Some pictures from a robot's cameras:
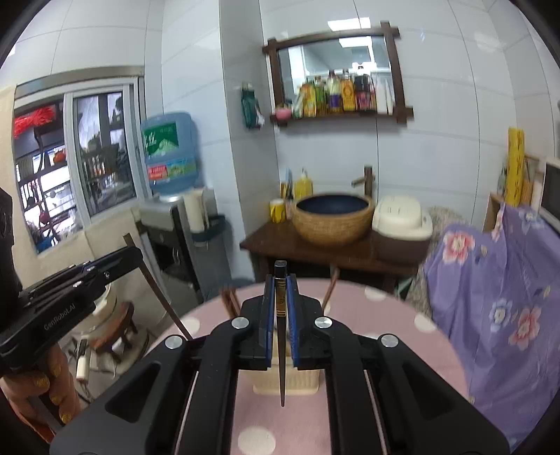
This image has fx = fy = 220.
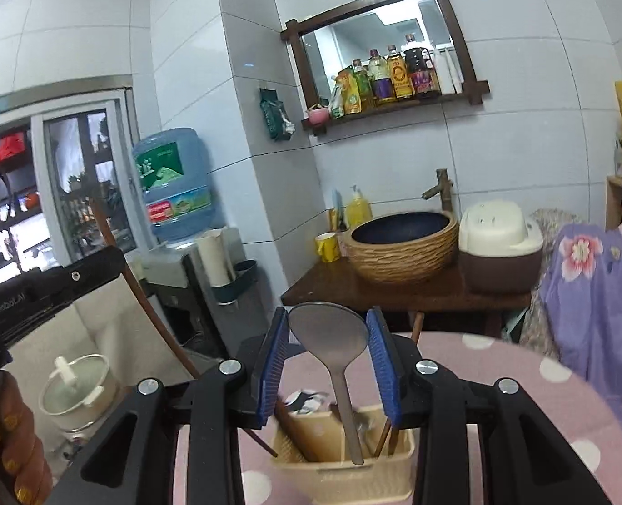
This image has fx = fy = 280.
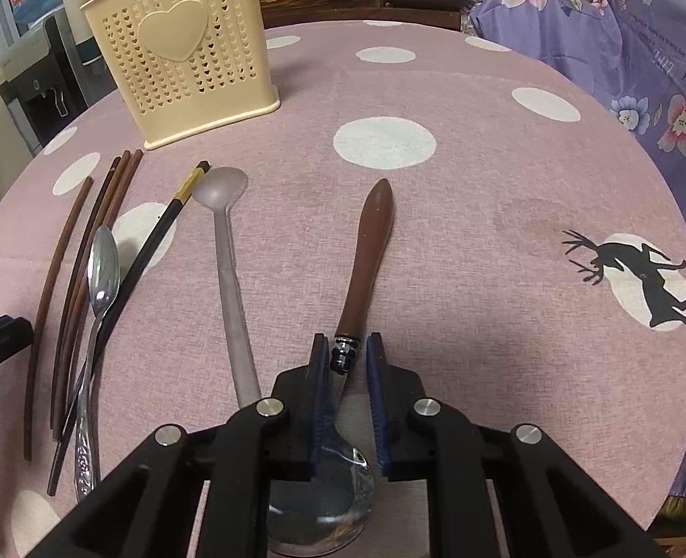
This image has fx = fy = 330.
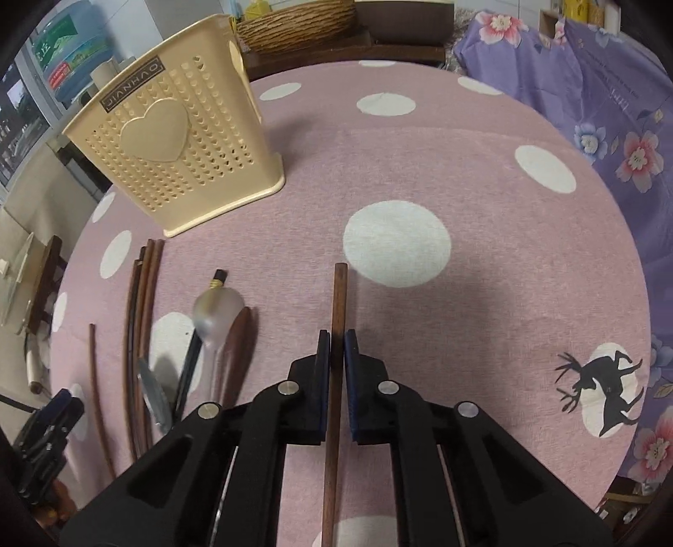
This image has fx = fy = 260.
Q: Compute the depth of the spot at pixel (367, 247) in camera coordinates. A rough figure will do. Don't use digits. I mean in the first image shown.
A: Eighty-four centimetres
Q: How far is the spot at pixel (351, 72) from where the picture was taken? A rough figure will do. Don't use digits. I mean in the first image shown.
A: Eighty-four centimetres
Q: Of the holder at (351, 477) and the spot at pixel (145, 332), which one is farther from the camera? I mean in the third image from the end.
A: The spot at pixel (145, 332)
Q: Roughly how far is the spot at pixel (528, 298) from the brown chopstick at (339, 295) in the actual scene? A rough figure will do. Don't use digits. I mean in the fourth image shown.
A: Twelve centimetres
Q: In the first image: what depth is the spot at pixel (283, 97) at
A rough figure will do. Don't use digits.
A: One hundred seven centimetres
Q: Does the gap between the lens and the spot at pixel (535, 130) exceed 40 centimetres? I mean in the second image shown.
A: Yes
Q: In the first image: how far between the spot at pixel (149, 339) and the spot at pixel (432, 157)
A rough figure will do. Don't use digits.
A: One hundred fifty-two centimetres
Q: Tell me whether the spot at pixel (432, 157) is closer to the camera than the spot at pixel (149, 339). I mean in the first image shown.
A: No
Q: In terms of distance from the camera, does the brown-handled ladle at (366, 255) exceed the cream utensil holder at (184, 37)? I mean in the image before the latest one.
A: No
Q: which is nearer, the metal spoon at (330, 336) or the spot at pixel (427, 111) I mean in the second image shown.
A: The metal spoon at (330, 336)
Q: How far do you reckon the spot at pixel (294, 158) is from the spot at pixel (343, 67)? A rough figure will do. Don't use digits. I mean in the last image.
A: Twenty-eight centimetres
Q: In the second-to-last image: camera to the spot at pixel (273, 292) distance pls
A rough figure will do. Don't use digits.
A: Fifteen centimetres
